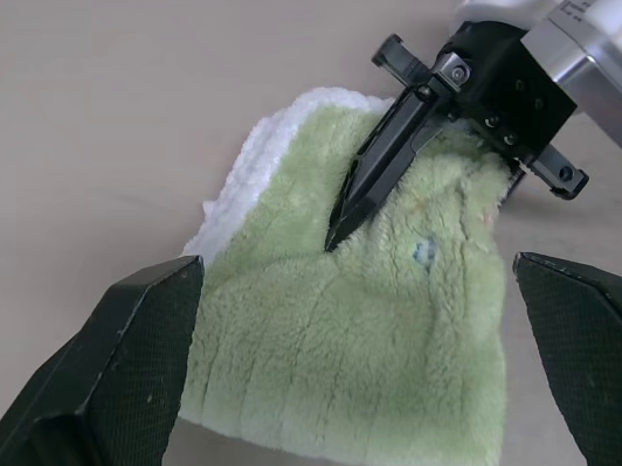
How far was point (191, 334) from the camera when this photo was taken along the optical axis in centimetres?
9.9

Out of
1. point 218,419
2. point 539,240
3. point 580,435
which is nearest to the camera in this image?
point 580,435

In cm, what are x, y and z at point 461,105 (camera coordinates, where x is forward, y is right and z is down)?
(15.1, 5.0, -4.2)

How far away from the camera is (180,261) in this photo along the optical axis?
0.099 meters

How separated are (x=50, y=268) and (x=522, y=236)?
18.5 centimetres

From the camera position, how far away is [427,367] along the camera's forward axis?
5.37 inches

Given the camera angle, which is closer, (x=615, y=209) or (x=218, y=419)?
(x=218, y=419)

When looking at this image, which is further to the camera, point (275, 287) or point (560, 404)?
point (275, 287)

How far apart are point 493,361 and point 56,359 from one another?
117mm

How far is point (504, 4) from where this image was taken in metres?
0.144

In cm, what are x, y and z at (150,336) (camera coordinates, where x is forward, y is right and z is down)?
(7.5, -2.6, 1.7)

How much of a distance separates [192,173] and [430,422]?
0.450ft

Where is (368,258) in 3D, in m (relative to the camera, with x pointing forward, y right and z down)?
(0.160, 0.020, 0.009)

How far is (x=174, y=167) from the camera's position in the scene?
20.5cm

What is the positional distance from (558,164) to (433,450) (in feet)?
0.355

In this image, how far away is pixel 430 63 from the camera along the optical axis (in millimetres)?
241

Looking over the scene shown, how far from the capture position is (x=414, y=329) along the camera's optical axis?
0.144 meters

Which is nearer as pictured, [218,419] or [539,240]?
[218,419]

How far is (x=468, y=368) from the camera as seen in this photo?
0.134 metres

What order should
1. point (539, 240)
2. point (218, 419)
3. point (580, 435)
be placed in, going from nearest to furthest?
point (580, 435) → point (218, 419) → point (539, 240)

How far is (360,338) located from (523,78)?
98 millimetres

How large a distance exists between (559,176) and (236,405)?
0.446ft

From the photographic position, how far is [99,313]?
7.1cm
